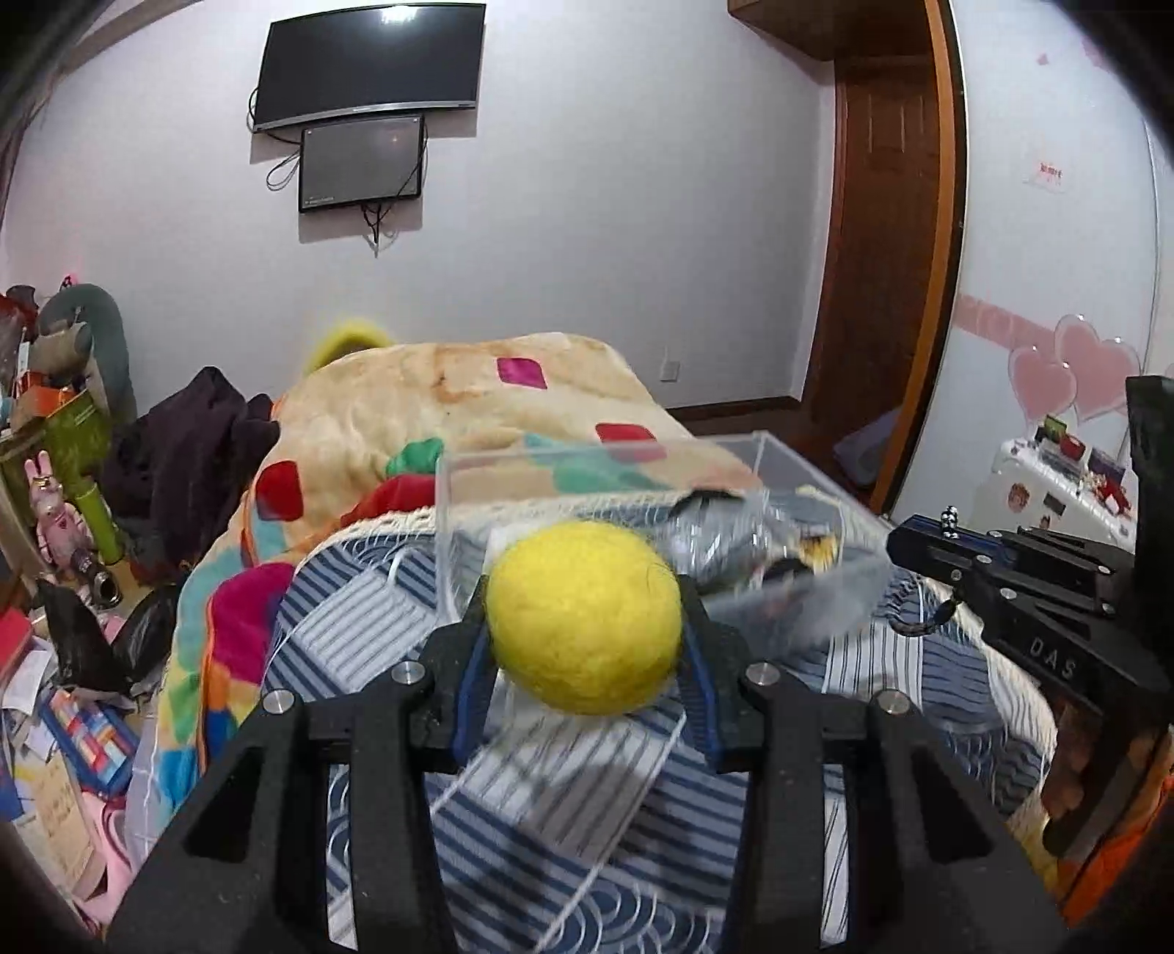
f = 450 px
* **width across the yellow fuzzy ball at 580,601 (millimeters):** 42
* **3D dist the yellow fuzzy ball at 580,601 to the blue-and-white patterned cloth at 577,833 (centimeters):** 14
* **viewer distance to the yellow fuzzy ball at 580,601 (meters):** 0.09
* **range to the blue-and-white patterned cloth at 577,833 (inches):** 6
